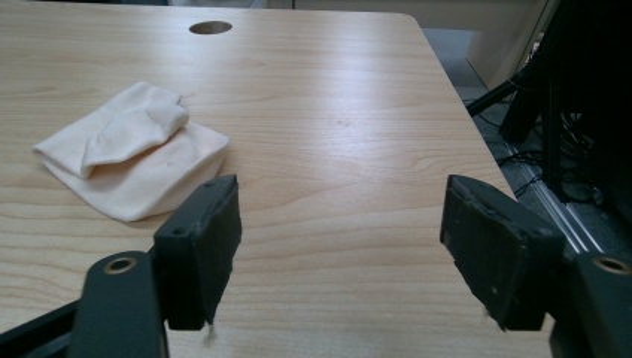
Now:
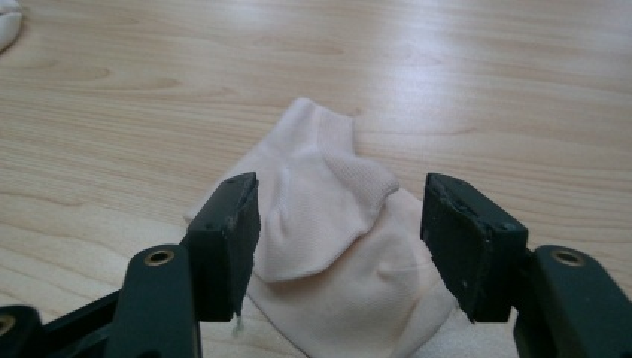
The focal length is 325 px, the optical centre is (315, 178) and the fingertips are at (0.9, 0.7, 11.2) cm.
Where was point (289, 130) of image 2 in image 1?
[125, 98]
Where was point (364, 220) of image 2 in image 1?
[163, 134]
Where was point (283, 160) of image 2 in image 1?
[117, 114]
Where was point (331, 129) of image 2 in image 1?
[160, 98]
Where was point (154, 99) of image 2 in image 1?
[31, 98]
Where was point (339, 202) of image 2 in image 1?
[151, 132]
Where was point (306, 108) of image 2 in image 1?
[143, 87]
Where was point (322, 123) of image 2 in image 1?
[154, 95]
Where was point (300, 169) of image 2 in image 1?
[127, 117]
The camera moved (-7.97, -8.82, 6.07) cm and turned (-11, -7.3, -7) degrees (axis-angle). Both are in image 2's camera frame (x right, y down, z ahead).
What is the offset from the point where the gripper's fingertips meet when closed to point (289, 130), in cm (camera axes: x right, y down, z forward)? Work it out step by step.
In image 1: (125, 98)
Lens distortion: small
With the camera's turn undone = (125, 98) rotated by (11, 7.3, 7) degrees = (180, 14)
Shift in y = 14 - 130 = -116 px
Pixels from centre = 14 - 178 = -164 px
Depth = (focal length * move down - pixels from centre * move ahead) / shift = (325 * (-8.82) - (-164) * 6.07) / (-116) = (-2866.5 - (-995.48)) / (-116) = -1871.02 / (-116) = 16.1 cm
Right of the camera = (x - centre x) * depth / focal length = (289 - 315) * 16.1 / 325 = -1.3 cm
Down from the camera = (y - centre y) * depth / focal length = (130 - 178) * 16.1 / 325 = -2.4 cm
Offset = (right, down, depth) - fingertips = (-1.3, -2.4, 16.1) - (0.9, 0.7, 11.2) = (-2.2, -3.1, 4.9) cm
Between the fingers? no
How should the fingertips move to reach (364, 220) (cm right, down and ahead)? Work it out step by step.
In image 1: (163, 134)
Lens distortion: small
With the camera's turn undone = (163, 134) rotated by (11, 7.3, 7) degrees = (215, 56)
Shift in y = 56 - 220 = -164 px
Pixels from centre = 56 - 178 = -122 px
Depth = (focal length * move down - pixels from centre * move ahead) / shift = (325 * (-8.82) - (-122) * 6.07) / (-164) = (-2866.5 - (-740.54)) / (-164) = -2125.96 / (-164) = 13.0 cm
Right of the camera = (x - centre x) * depth / focal length = (364 - 315) * 13.0 / 325 = 2.0 cm
Down from the camera = (y - centre y) * depth / focal length = (220 - 178) * 13.0 / 325 = 1.7 cm
Offset = (right, down, depth) - fingertips = (2.0, 1.7, 13.0) - (0.9, 0.7, 11.2) = (1.1, 1.0, 1.8) cm
Between the fingers? maybe
